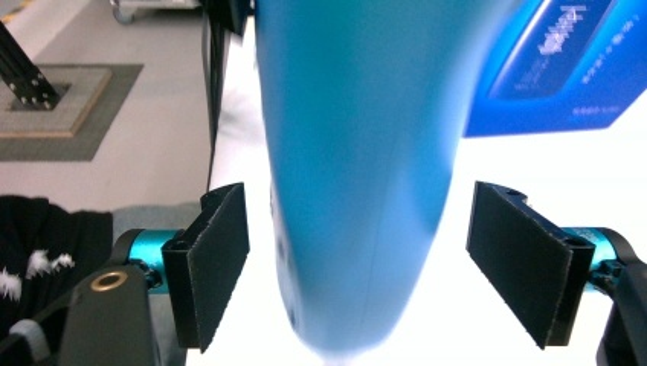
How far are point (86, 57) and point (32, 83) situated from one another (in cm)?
46.4

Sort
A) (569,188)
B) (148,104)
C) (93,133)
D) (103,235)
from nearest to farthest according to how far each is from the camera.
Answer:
(569,188) → (103,235) → (93,133) → (148,104)

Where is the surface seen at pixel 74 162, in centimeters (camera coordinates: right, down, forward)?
(-94.0, -7.5, 124.2)

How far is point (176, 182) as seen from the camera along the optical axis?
1168mm

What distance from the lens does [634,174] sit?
11.44 inches

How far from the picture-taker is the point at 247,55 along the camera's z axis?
0.43 meters

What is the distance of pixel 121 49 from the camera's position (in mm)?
1809

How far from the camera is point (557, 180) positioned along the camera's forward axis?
28.7cm

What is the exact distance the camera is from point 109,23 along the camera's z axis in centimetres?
202.9

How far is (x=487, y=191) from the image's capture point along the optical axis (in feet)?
0.30

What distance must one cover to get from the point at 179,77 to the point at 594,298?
1765 millimetres

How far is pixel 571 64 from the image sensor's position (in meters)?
0.25

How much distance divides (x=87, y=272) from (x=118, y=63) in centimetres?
177.7

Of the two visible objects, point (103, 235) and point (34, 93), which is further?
point (34, 93)

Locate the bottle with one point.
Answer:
(359, 153)

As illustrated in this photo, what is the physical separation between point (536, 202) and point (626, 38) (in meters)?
0.13

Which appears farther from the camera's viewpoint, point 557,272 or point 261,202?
point 261,202

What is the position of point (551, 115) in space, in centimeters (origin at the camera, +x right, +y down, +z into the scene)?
(20.2, -5.9, 29.0)
